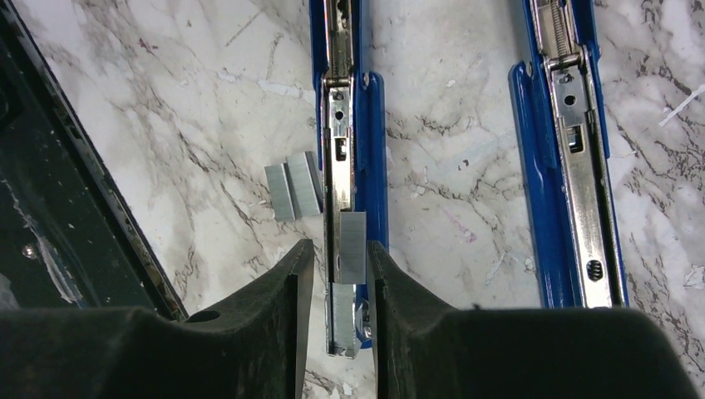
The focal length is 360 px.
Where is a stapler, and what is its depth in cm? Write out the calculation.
Pixel: (554, 78)
Edge pixels: (522, 159), (607, 149)
Apparent span = sqrt((607 - 522)^2 + (159 - 149)^2) = 86 px
Physical span ≈ 3.4 cm
Distance = focal length * physical span / apparent span = 360 * 3.4 / 86 = 14.2 cm
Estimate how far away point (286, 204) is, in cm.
20.4
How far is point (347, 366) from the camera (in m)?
0.222
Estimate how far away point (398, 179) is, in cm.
19.1
